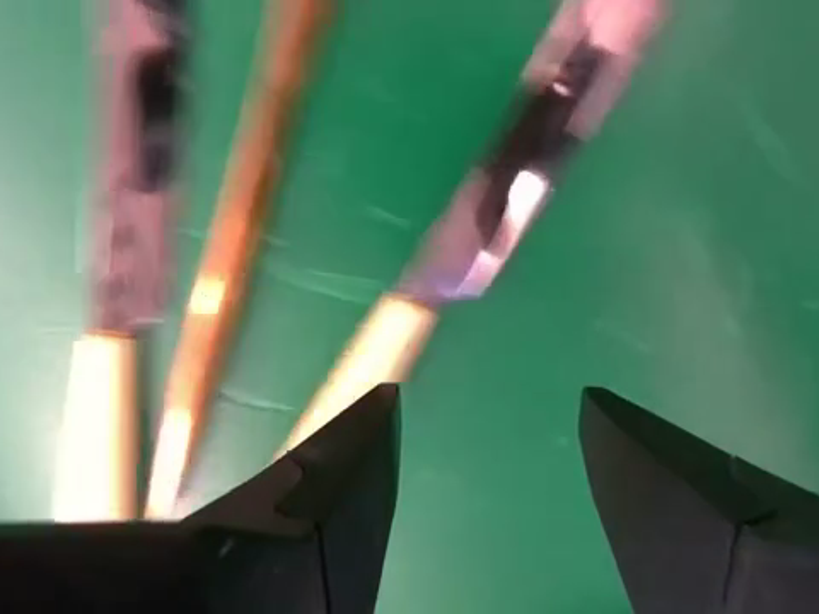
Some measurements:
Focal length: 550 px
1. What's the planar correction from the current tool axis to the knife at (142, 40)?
73 mm left, 70 mm up
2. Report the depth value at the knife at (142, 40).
115 mm
